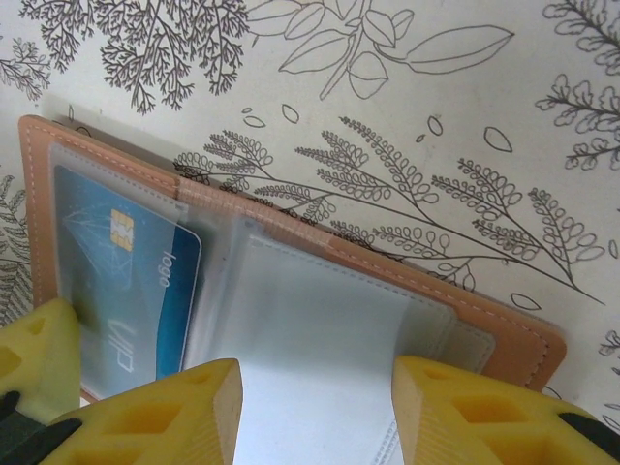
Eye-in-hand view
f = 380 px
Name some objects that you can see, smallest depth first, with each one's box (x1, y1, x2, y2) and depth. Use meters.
- brown leather card wallet: [19, 115, 566, 390], 0.086 m
- blue plastic card: [53, 165, 202, 398], 0.114 m

